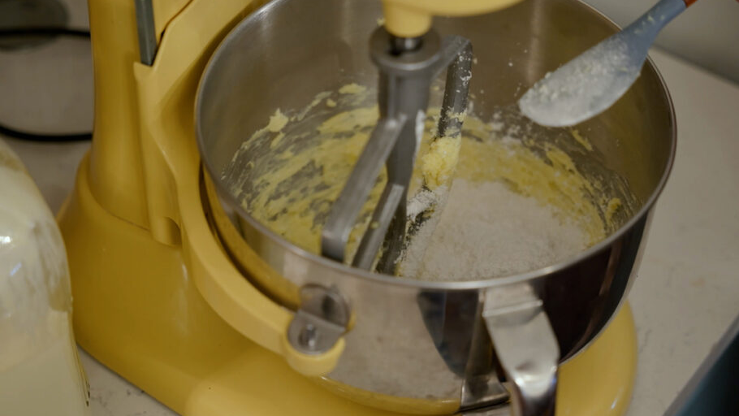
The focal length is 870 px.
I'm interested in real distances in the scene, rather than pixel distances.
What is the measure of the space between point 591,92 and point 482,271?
0.53 ft

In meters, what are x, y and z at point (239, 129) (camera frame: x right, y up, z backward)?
(-0.08, 0.05, -0.52)

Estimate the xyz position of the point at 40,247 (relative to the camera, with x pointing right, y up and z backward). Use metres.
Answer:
(-0.16, -0.02, -0.43)

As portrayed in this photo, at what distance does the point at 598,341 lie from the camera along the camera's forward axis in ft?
1.76

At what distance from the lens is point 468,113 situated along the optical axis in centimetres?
61

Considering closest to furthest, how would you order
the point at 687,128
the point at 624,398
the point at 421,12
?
the point at 421,12 < the point at 624,398 < the point at 687,128

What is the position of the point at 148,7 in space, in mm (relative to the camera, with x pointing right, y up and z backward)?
(-110, 100, -431)

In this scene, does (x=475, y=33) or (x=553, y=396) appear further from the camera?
(x=475, y=33)

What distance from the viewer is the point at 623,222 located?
0.52 m

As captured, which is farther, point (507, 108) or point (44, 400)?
point (507, 108)

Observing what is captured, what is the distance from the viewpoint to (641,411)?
55 cm

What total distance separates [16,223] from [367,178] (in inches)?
6.9

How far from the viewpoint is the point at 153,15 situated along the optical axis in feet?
1.44

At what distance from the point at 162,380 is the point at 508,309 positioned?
24 cm

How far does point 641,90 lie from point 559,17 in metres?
0.07

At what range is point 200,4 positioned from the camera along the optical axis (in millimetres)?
461

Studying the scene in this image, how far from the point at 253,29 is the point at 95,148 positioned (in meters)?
0.13

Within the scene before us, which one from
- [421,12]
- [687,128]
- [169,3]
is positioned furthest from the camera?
[687,128]

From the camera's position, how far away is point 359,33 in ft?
1.81

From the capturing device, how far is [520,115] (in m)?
0.59

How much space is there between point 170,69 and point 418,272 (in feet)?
0.67

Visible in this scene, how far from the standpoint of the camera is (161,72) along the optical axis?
0.45 meters
